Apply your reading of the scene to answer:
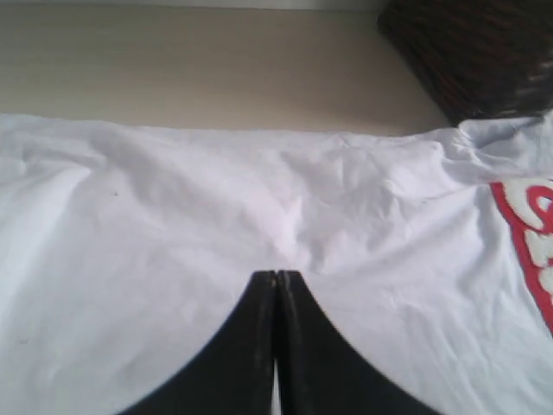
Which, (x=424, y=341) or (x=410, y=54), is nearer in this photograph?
(x=424, y=341)

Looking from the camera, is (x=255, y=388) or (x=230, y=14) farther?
(x=230, y=14)

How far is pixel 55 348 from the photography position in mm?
241

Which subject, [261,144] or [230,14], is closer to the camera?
[261,144]

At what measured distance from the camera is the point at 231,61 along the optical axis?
46.1 centimetres

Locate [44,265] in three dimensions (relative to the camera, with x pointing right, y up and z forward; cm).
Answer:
(-14.5, -4.9, 27.1)

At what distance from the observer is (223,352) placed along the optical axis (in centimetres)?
7.6

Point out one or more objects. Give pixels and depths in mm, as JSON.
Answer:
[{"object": "white cloth", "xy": [259, 191], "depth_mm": 338}]

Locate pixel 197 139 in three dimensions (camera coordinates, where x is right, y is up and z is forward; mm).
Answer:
(-67, 42, 365)

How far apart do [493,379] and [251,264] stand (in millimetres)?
173

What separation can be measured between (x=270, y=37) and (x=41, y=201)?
320 millimetres

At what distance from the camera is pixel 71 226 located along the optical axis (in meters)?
0.292

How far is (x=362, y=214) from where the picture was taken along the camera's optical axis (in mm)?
338

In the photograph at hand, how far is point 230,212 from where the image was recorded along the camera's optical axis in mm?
320

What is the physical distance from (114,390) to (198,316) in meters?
0.060

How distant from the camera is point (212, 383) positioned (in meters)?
0.066

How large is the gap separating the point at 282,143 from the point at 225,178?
0.069 m

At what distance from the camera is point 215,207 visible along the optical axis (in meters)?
0.321
